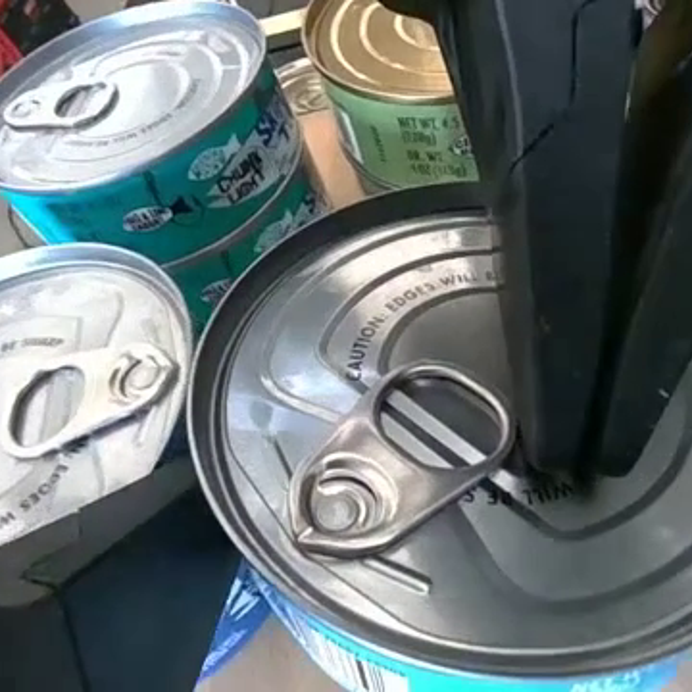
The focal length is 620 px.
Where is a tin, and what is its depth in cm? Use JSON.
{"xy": [129, 137], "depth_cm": 16.0}
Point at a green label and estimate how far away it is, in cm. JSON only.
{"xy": [406, 141], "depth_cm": 15.3}
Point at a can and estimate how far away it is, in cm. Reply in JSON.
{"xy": [535, 585], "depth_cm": 7.4}
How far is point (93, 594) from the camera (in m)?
0.06
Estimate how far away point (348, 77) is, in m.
0.15
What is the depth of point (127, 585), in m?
0.07
